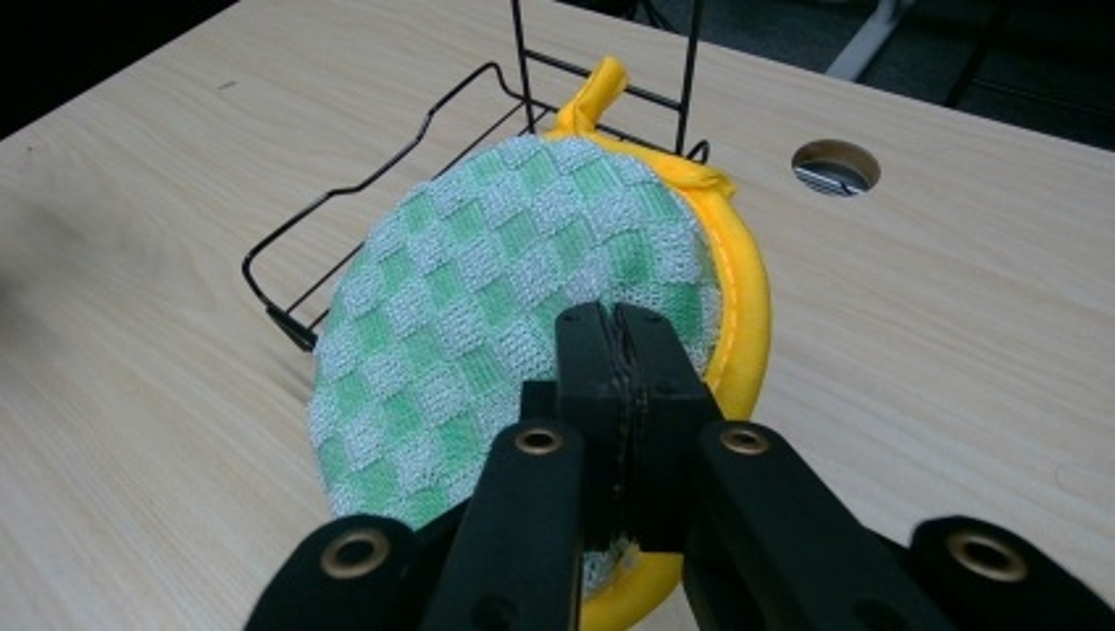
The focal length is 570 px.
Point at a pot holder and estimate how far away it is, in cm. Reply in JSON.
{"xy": [574, 216], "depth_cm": 12.9}
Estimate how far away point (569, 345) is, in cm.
9.3
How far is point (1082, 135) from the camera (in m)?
1.189
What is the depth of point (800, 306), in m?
0.288
